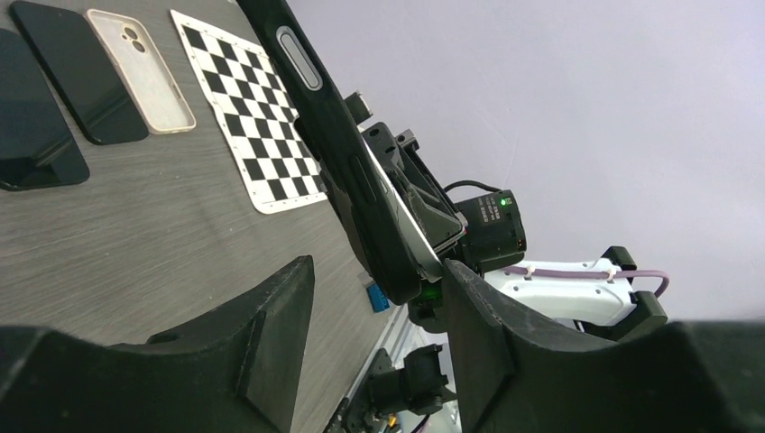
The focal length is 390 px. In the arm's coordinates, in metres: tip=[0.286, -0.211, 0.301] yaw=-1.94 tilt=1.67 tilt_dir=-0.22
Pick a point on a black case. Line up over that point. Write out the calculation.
Black case: at (343, 154)
Spot straight below the gripper: (374, 265)
Offset right in the picture: about -0.043 m
Offset up in the picture: about 0.005 m
Picture right, in the arm's axes = (cos(yaw), sin(yaw)) = (cos(-1.94), sin(-1.94)) = (-0.361, -0.933)
Picture up, in the arm's axes = (-sin(yaw), cos(yaw)) = (0.933, -0.361)
Move = offset right * picture right + offset up * picture up = -0.043 * (-0.361, -0.933) + 0.005 * (0.933, -0.361) = (0.020, 0.038) m
New position = tip + move = (0.286, -0.211) + (0.020, 0.038) = (0.306, -0.173) m
Length of the move = sqrt(0.020^2 + 0.038^2) = 0.043 m
Lined up before the move (within 0.02 m)? 0.043 >= 0.02, so no
